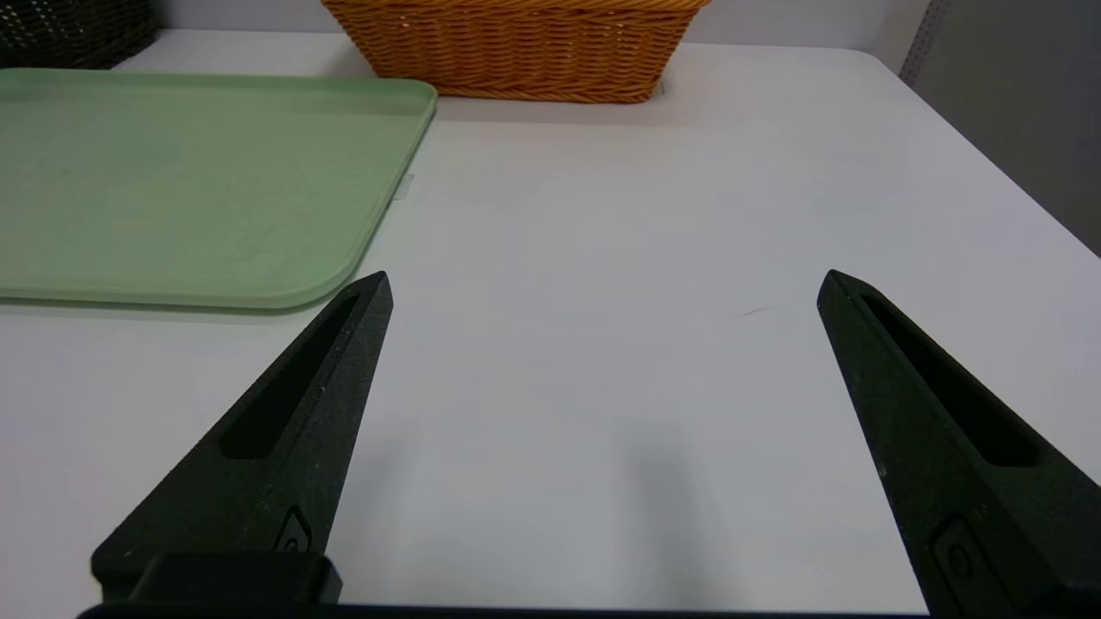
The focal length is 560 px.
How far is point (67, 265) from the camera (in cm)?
28.5
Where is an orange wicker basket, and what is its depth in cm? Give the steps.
Location: (548, 50)
Edge pixels: (360, 51), (673, 51)
Span in the image = 673 - 360 = 313 px
Actual span ≈ 24.0 cm
Distance from the camera = focal length * actual span / span in the image = 560 * 24.0 / 313 = 42.9 cm
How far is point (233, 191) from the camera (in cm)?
34.1
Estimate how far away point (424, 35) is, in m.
0.41
